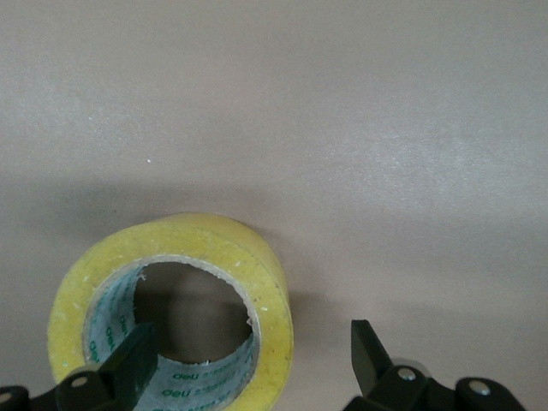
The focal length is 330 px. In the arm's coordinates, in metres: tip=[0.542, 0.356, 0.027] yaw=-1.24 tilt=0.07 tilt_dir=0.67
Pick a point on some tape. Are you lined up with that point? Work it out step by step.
Tape: at (92, 318)
Where the gripper would land: (254, 327)
Offset right in the image ≈ -0.069 m
Offset up in the image ≈ 0.013 m
Image right, in the arm's axes = (cos(yaw), sin(yaw)) = (cos(-1.24), sin(-1.24)) = (0.325, -0.946)
Image up, in the arm's axes = (-sin(yaw), cos(yaw)) = (0.946, 0.325)
Move = offset right · image right + offset up · image up = -0.069 · (0.325, -0.946) + 0.013 · (0.946, 0.325) = (-0.010, 0.069) m
Goal = tip + move = (0.542, 0.356) + (-0.010, 0.069) = (0.532, 0.425) m
Distance to move = √((-0.010)² + 0.069²) = 0.070 m
Lined up (within 0.02 m)? 0.070 ≥ 0.02, so no
